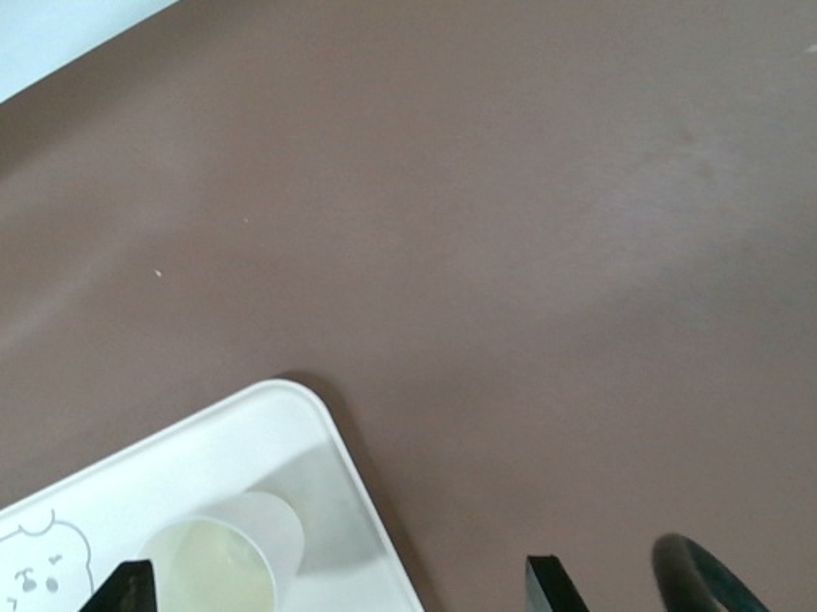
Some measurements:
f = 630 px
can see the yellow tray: no
tray (x, y): x=329, y=483
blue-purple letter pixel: not in this picture
